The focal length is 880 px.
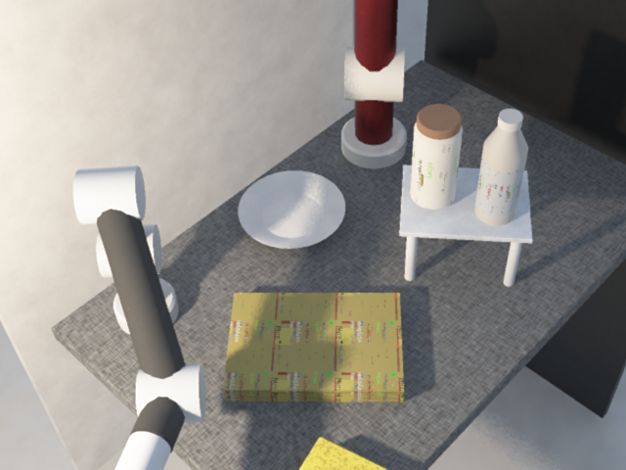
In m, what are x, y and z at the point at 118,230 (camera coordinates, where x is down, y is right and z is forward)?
(-0.005, -0.232, 1.055)

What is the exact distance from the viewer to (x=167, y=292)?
4.150ft

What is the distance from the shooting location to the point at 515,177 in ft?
3.803

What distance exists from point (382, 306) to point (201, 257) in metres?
0.298

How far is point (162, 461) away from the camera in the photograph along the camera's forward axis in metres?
0.984

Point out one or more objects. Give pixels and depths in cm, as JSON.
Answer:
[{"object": "plate", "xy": [291, 210], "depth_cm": 140.7}, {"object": "book", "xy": [315, 348], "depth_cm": 120.0}, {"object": "jar", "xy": [435, 156], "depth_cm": 116.6}, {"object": "bottle", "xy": [502, 170], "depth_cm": 114.7}]

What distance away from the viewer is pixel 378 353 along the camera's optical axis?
1190 mm

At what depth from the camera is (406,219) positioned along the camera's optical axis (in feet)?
4.061

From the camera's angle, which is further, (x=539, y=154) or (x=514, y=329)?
(x=539, y=154)

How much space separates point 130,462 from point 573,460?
1206 millimetres

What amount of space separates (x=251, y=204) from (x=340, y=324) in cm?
28.5

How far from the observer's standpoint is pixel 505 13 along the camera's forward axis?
1.484m

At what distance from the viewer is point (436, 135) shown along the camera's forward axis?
1143 mm

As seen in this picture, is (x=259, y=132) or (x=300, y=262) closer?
(x=300, y=262)

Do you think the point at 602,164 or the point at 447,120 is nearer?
the point at 447,120

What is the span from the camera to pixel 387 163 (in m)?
1.459

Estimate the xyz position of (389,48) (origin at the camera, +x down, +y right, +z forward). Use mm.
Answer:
(-279, 115, 1324)

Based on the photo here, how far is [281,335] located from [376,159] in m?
0.379
